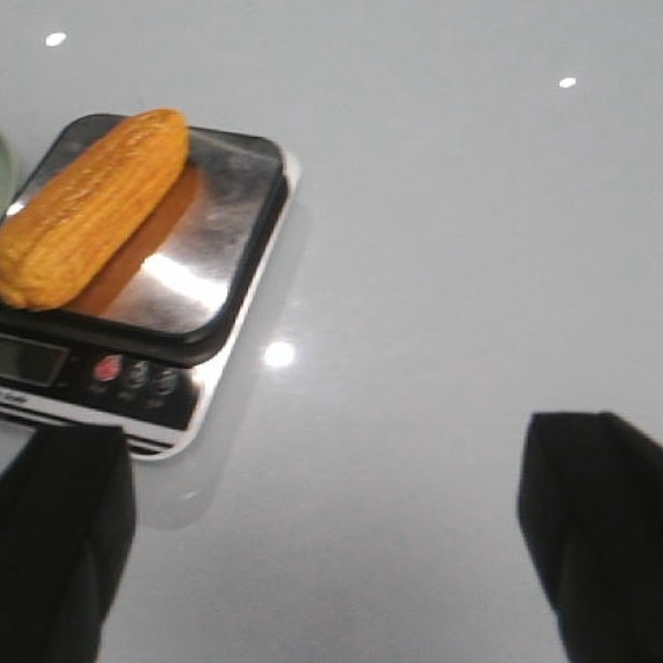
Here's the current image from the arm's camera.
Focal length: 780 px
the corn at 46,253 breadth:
0.045 meters.
